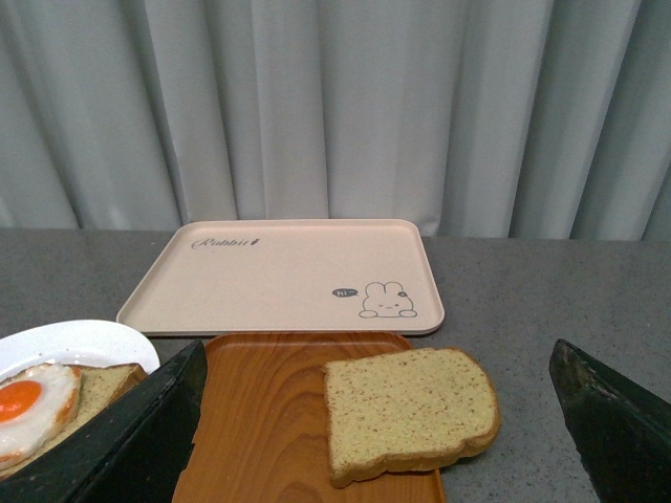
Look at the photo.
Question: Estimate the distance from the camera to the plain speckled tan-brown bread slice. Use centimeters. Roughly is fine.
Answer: 34 centimetres

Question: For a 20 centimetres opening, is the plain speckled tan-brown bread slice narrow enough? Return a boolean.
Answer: True

